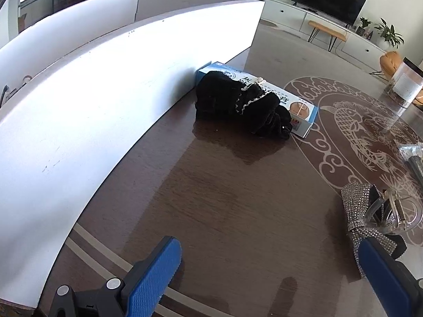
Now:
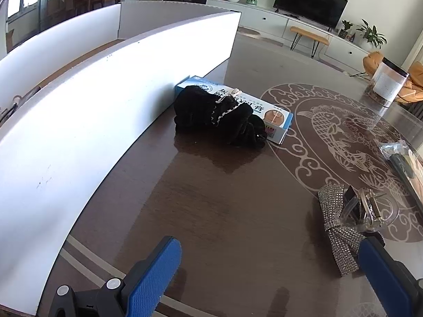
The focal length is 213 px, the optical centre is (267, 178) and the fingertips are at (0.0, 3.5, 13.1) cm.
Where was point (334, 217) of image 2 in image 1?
[359, 217]
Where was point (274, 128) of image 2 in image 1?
[299, 121]
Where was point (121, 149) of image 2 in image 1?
[137, 133]
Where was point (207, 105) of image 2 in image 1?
[233, 92]
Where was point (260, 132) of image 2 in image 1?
[286, 124]
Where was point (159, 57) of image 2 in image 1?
[181, 38]
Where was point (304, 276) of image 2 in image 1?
[324, 276]
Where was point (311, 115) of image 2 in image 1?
[334, 111]
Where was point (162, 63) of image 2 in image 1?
[184, 46]
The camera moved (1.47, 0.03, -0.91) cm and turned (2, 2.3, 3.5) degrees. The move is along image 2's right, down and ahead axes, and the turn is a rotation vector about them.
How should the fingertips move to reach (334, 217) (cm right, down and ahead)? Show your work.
Same point in image 1: (359, 217)
Lens distortion: too large to triangulate
Estimated depth ≈ 18.7 cm
Right of the camera ≈ 6.2 cm
Down from the camera ≈ 3.6 cm
From the fingertips = (right, down, depth) - fingertips = (6.2, 3.6, 18.7) - (0.0, 3.5, 13.1) = (6.2, 0.1, 5.6) cm
Is that point where the fingertips would close? no
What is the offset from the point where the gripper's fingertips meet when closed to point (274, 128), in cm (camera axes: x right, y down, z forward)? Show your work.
Same point in image 1: (299, 121)
Lens distortion: small
With the camera's turn undone = (299, 121) rotated by (-2, -2.3, -3.5) degrees = (287, 128)
Parallax in x = 287 - 274 = 13 px
Pixels from centre = 287 - 267 = 20 px
Depth = (focal length * move right - pixels from centre * move ahead) / parallax = (213 * 1.47 - 20 * (-0.91)) / 13 = (313.11 - (-18.2)) / 13 = 331.31 / 13 = 25.5 cm
Right of the camera = (x - centre x) * depth / focal length = (274 - 267) * 25.5 / 213 = 0.8 cm
Down from the camera = (y - centre y) * depth / focal length = (128 - 178) * 25.5 / 213 = -6.0 cm
From the fingertips = (right, down, depth) - fingertips = (0.8, -6.0, 25.5) - (0.0, 3.5, 13.1) = (0.8, -9.5, 12.4) cm
Is that point where the fingertips would close? no
